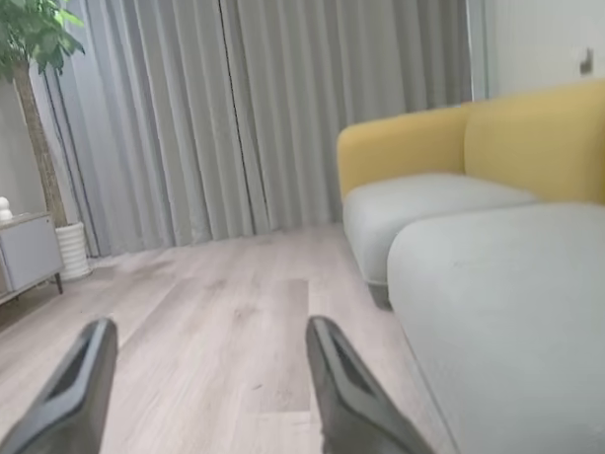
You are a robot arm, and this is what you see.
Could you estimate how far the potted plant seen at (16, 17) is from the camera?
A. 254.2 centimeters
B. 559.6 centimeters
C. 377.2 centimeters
A.
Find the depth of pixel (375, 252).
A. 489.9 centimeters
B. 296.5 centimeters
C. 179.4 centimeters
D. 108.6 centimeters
C.
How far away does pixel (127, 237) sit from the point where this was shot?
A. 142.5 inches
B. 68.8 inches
A.
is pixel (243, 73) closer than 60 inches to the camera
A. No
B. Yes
A.
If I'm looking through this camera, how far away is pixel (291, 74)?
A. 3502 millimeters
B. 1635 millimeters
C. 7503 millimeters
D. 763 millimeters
A.
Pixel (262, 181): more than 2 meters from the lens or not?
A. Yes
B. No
A.
